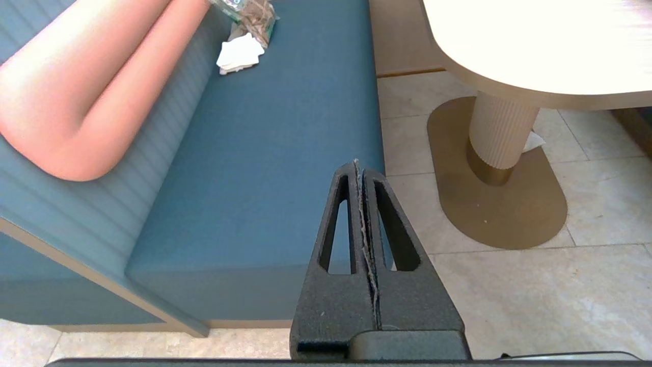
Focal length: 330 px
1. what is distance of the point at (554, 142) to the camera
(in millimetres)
1187 mm
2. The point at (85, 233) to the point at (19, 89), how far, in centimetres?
27.6 cm
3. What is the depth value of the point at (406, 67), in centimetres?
160.5 cm
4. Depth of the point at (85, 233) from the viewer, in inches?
25.4 in
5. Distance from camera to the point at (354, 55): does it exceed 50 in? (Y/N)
N
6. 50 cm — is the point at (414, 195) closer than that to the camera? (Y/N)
N
